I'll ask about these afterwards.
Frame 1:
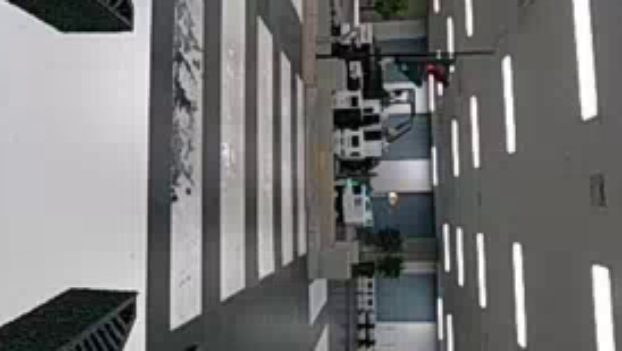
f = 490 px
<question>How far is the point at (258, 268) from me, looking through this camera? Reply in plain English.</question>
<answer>Relative to the camera, the point at (258, 268) sits at a depth of 4.01 metres.</answer>
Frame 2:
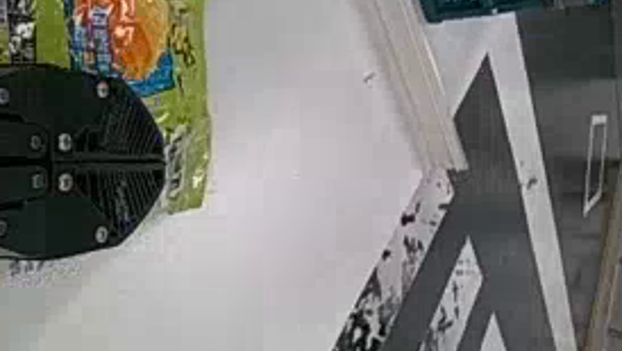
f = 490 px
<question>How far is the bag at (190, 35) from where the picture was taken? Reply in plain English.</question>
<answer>The bag at (190, 35) sits 0.26 metres from the camera.</answer>
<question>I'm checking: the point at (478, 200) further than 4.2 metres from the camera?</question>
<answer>no</answer>
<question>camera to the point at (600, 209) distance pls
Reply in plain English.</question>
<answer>The point at (600, 209) lies at roughly 6.10 metres from the camera.</answer>
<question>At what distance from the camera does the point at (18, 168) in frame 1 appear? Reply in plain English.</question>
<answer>The point at (18, 168) in frame 1 has a depth from the camera of 1.35 metres.</answer>
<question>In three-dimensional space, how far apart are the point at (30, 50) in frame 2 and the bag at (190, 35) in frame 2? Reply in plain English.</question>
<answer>The point at (30, 50) in frame 2 and the bag at (190, 35) in frame 2 are 0.08 metres apart.</answer>
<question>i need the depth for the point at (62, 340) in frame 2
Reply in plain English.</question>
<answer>The point at (62, 340) in frame 2 has a depth from the camera of 0.24 metres.</answer>
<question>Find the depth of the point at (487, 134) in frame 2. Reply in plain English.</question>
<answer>By my estimate, the point at (487, 134) in frame 2 is 2.80 metres from the camera.</answer>
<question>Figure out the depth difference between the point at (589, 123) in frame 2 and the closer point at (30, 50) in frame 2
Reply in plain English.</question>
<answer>Measured from the camera, the point at (589, 123) in frame 2 sits behind the point at (30, 50) in frame 2 by 5.06 metres.</answer>
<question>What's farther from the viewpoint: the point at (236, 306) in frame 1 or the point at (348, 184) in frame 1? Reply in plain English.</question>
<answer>When the point at (236, 306) in frame 1 and the point at (348, 184) in frame 1 are compared by camera distance, the farther is the point at (348, 184) in frame 1.</answer>
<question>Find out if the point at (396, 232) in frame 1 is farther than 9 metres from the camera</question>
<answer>yes</answer>
